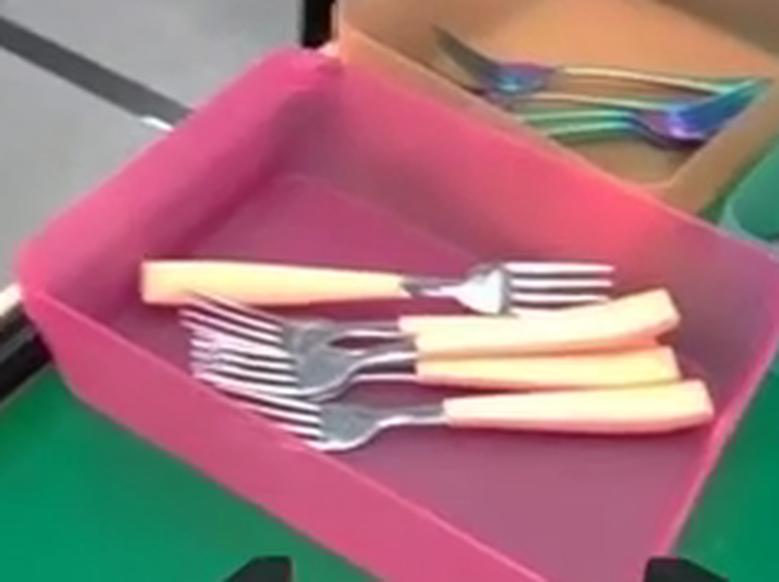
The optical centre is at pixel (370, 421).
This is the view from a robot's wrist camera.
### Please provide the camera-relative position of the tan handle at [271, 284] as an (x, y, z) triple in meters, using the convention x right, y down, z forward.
[-0.044, -0.059, 0.462]

